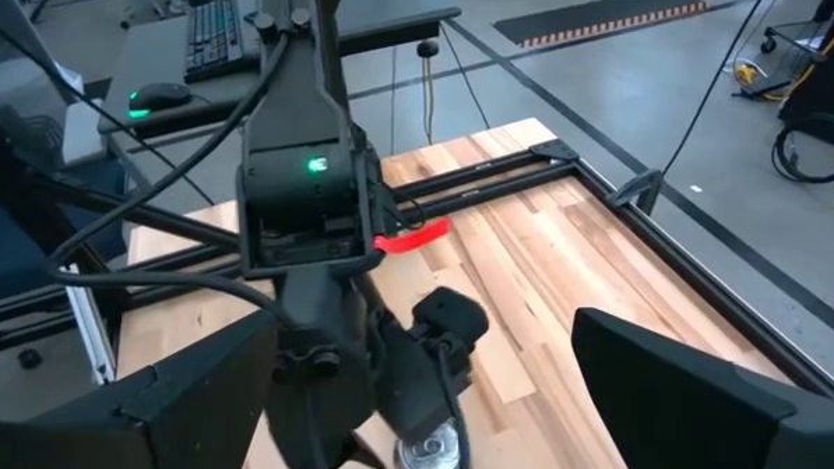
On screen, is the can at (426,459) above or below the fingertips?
below

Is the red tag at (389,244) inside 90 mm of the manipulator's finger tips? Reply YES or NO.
NO

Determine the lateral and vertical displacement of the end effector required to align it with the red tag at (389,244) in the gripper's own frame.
left: 10 mm, down: 39 mm

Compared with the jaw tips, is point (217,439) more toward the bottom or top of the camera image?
bottom

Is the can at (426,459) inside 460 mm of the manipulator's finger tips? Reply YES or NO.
YES

